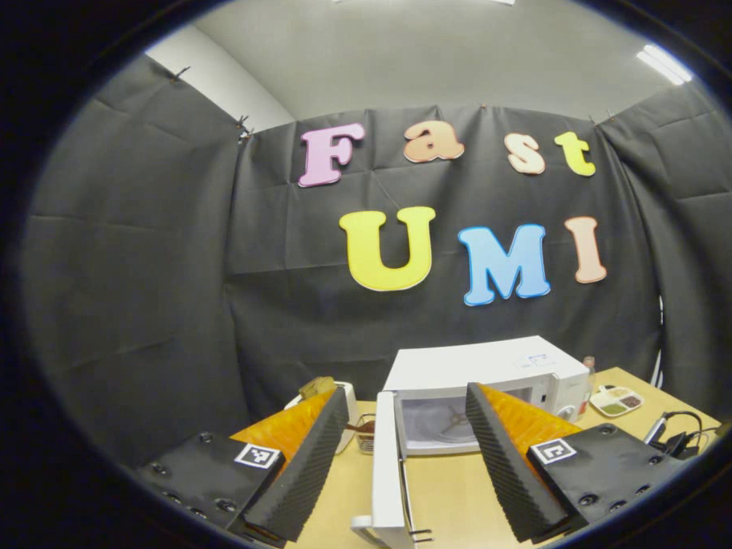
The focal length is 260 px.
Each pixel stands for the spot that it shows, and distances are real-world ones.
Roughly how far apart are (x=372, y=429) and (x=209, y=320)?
69.8 cm

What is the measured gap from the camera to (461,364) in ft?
1.769

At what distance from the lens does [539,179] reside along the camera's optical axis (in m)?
0.839

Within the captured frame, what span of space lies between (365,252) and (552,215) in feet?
2.548

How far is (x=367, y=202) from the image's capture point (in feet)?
3.095

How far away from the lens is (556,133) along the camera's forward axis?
843mm

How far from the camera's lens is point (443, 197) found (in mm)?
900

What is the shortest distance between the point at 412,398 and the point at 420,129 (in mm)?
1146

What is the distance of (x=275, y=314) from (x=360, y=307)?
32.4 centimetres

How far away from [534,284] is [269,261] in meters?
0.999

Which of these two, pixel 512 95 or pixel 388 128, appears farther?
pixel 512 95

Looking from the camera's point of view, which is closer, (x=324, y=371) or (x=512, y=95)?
(x=324, y=371)

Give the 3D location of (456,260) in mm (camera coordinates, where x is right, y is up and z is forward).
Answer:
(315, 56, 857)

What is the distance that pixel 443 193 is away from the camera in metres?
0.901

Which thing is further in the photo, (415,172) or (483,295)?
(415,172)

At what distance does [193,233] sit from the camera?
0.795 metres

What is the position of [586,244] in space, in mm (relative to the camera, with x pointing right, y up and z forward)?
(890, 143, 755)

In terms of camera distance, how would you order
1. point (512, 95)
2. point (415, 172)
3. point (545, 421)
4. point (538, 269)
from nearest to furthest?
point (545, 421)
point (538, 269)
point (415, 172)
point (512, 95)

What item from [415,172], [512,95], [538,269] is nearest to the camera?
[538,269]

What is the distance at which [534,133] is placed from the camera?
86.6 centimetres

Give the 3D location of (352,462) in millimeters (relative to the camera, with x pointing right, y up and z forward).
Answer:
(-59, -552, 496)

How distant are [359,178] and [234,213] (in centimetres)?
55.3

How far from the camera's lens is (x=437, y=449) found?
1.463 feet
